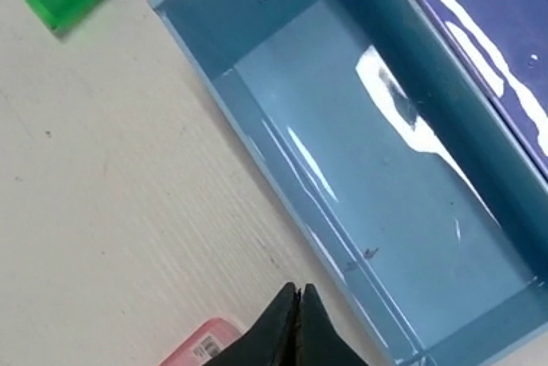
- Which way, and how far, should the hand shift sideways to be centered on the light blue tray at (448,243)? Give it in mm.
- right by 61 mm
- How far must you still advance to be level with the light blue tray at (448,243)? Give it in mm.
- 72 mm
